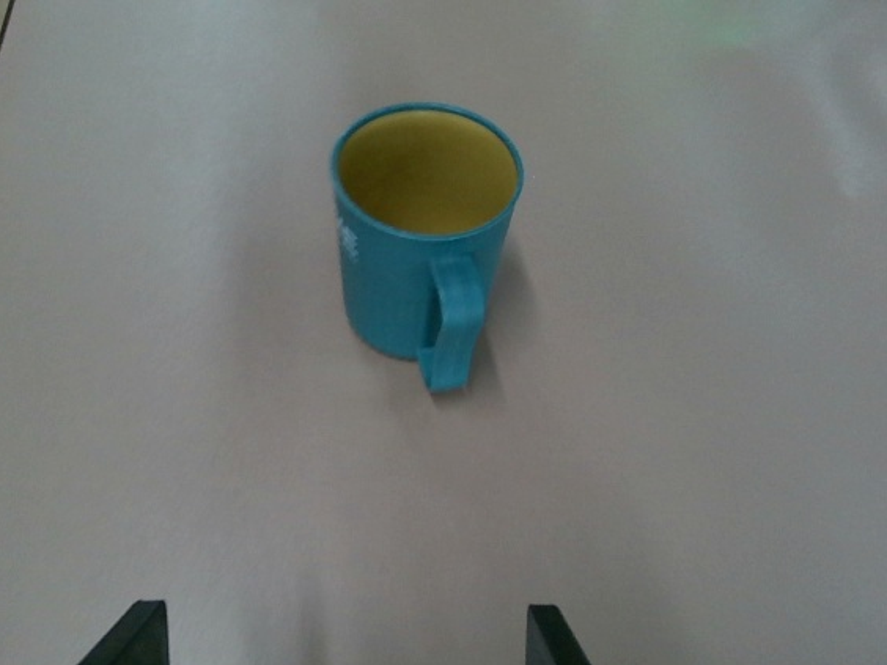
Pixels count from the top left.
1. is the cup thinner than 0.05 metres across
Return a boolean.
false
2. Estimate the camera's range to the cup. Report lengths in metres. Reply in plain English.
Relative to the camera, the cup sits at a depth of 0.243 metres.
3. Give me a length estimate for the cup. Report lengths in metres. Reply in plain English.
Measured end to end, the cup is approximately 0.117 metres.
